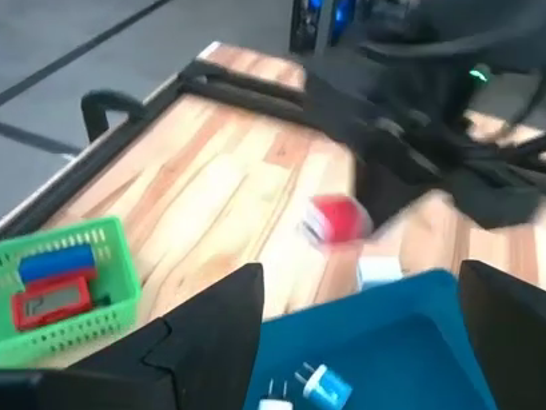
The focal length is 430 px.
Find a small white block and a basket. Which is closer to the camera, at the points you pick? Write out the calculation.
Small white block: at (379, 269), depth ~ 49.2 cm
Basket: at (11, 347), depth ~ 35.1 cm
Comparison: 35.1 < 49.2
Closer: basket
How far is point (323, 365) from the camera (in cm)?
42.5
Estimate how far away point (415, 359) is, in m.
0.444
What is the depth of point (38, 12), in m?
2.724
